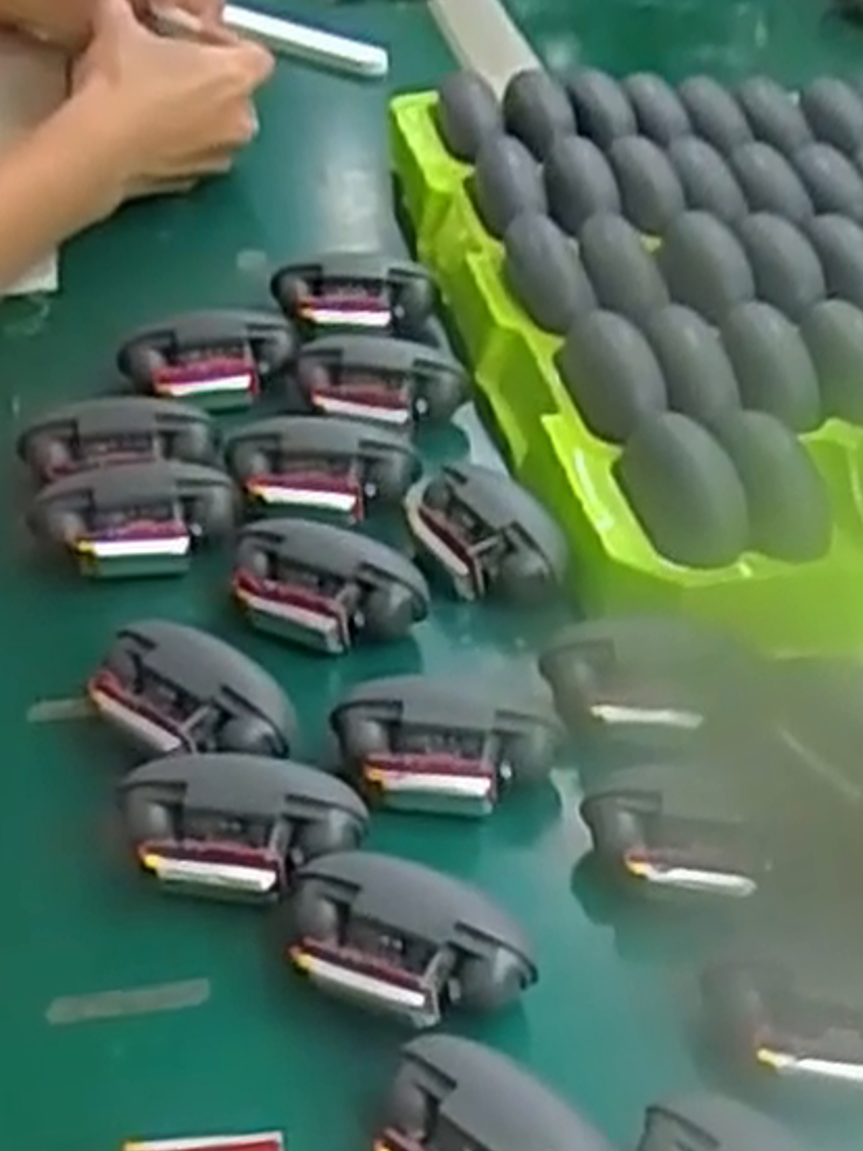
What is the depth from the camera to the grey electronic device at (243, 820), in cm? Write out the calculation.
Edge pixels: (121, 805), (363, 834)
Real size across the view ≈ 6.4 cm
Apparent size = √((363 − 121)² + (834 − 805)²) = 244 px
Focal length ≈ 1610 px
Distance = focal length × real size ÷ apparent size = 1610 × 6.4 ÷ 244 = 42.2 cm
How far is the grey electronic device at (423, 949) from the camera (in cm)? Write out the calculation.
Edge pixels: (287, 895), (533, 983)
Real size across the view ≈ 6.5 cm
Apparent size = √((533 − 287)² + (983 − 895)²) = 261 px
Distance = focal length × real size ÷ apparent size = 1610 × 6.5 ÷ 261 = 40.1 cm
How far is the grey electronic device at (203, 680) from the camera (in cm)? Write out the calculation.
Edge pixels: (86, 695), (287, 696)
Real size across the view ≈ 5.7 cm
Apparent size = √((287 − 86)² + (696 − 695)²) = 201 px
Distance = focal length × real size ÷ apparent size = 1610 × 5.7 ÷ 201 = 45.7 cm
